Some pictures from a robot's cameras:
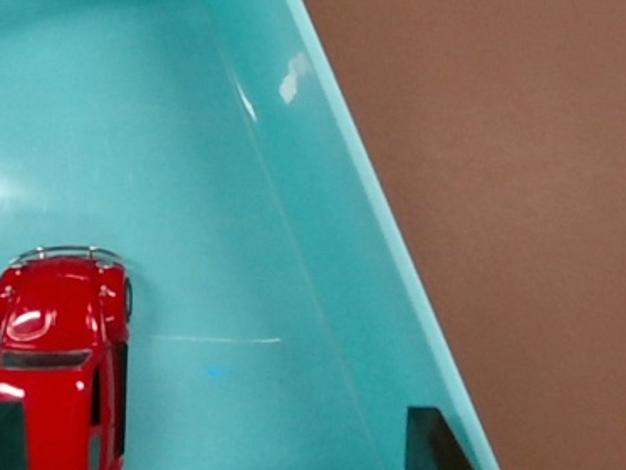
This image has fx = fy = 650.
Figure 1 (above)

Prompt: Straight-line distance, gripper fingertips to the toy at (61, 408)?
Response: Around 0.070 m, I'd say.

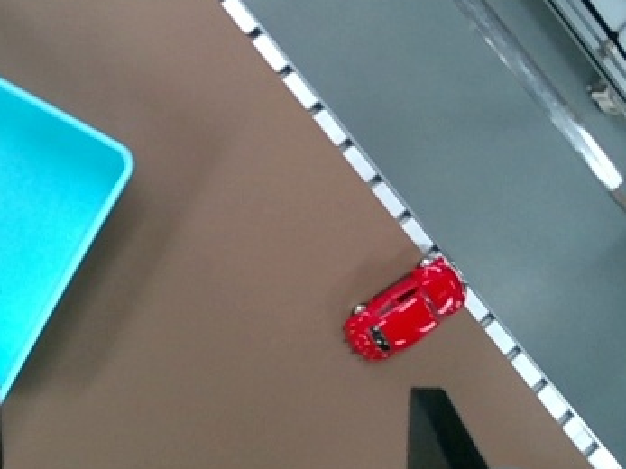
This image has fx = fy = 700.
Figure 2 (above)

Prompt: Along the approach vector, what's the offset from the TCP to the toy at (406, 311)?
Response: About 0.383 m, forward only.

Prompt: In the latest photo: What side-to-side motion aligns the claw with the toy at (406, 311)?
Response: Roughly 0.134 m right for the toy at (406, 311).

